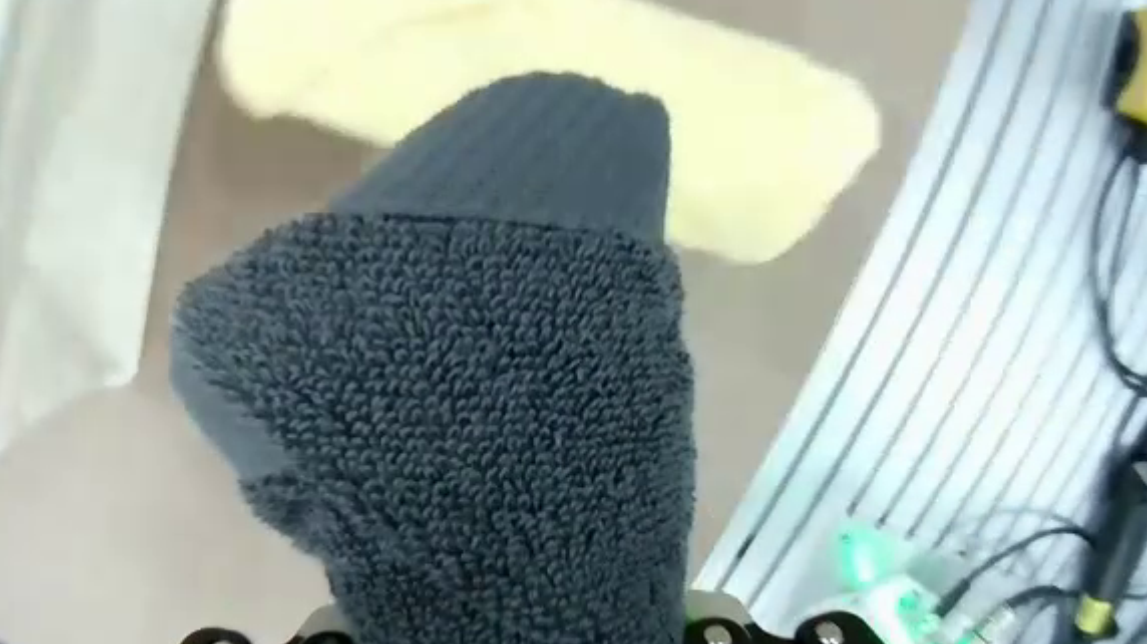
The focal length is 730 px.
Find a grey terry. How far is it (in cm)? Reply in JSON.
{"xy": [484, 442], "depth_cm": 8.7}
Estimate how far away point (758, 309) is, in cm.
30.1
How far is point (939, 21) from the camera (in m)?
0.251
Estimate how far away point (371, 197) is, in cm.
9.1
